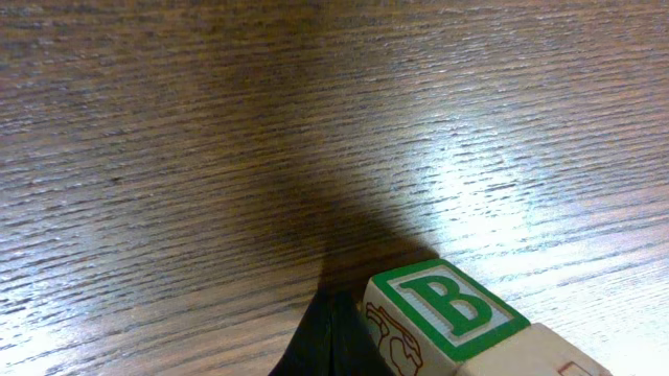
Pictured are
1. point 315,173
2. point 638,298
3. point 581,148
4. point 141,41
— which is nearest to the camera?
point 141,41

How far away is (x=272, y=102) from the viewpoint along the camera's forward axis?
7.3 cm

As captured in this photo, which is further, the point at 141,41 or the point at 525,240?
the point at 525,240

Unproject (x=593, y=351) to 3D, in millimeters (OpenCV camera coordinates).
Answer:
(118, 75, 154)

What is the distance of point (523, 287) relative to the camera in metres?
0.122

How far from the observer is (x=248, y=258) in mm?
86

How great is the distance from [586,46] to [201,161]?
102mm

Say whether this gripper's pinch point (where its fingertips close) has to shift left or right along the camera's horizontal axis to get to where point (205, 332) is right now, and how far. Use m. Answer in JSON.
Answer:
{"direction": "left", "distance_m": 0.034}

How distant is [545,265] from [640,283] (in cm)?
6.0

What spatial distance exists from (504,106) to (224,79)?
0.071 meters

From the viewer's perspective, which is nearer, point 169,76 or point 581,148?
point 169,76

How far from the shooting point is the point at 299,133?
0.077 meters

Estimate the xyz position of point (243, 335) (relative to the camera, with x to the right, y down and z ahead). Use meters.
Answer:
(-0.026, 0.042, 0.095)

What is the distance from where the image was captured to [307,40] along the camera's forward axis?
2.76 inches

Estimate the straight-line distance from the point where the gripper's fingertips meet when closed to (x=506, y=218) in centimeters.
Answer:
6.0

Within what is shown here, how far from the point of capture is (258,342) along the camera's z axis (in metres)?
0.098

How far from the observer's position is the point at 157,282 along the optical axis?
0.082m

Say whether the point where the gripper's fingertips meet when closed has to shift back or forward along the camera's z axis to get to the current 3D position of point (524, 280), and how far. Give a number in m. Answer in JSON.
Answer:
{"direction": "forward", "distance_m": 0.025}

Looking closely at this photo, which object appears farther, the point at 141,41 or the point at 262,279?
the point at 262,279

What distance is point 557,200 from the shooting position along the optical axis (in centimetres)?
10.9

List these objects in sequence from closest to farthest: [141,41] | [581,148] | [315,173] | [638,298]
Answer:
[141,41] → [315,173] → [581,148] → [638,298]

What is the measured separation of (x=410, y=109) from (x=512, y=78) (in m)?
0.029

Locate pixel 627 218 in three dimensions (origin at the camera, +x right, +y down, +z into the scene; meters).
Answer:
(0.107, 0.011, 0.123)

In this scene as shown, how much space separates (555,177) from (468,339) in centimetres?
6.2

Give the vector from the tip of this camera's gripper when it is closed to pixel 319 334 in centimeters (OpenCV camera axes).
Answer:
(-0.2, -0.3, -2.5)

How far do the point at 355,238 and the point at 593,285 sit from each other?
0.108m

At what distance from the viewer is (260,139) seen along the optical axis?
0.076 metres
